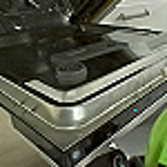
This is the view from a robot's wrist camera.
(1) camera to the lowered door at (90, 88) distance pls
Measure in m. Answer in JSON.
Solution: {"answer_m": 0.312}
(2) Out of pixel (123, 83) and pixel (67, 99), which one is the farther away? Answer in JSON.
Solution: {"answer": "pixel (123, 83)"}
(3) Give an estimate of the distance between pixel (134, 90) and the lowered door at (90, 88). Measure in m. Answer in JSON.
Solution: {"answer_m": 0.102}
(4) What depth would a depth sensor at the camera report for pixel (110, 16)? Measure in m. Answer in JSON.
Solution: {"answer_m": 0.980}
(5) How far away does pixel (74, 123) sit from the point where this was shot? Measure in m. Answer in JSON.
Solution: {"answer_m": 0.291}
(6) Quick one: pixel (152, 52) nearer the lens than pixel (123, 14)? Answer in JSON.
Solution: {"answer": true}
